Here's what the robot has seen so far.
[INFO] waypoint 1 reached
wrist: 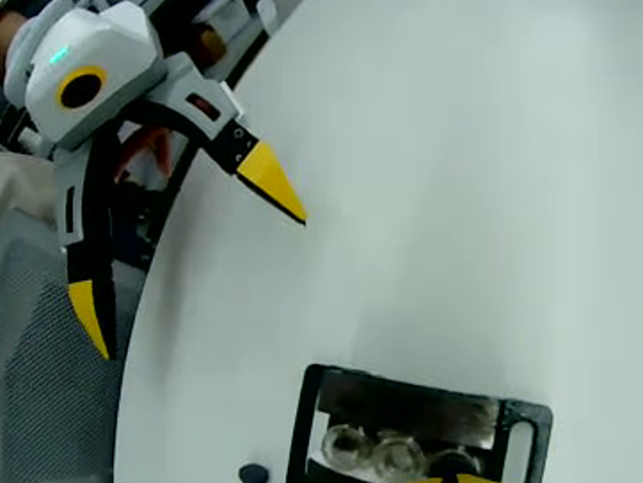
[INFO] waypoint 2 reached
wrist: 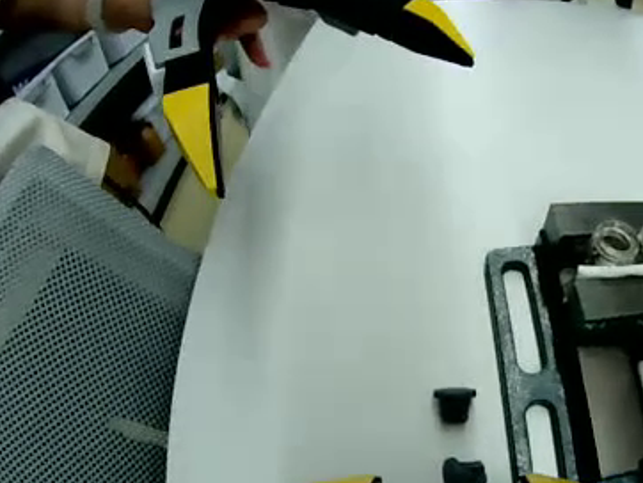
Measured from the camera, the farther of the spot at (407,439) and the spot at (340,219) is the spot at (340,219).
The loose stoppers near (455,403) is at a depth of 14 cm.
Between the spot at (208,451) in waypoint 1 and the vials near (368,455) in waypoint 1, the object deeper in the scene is the spot at (208,451) in waypoint 1.
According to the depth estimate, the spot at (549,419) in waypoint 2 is 12 cm from the camera.
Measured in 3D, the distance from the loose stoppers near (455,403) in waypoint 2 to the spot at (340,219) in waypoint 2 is 14 cm.
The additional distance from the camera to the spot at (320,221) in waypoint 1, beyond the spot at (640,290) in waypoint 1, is 10 cm.
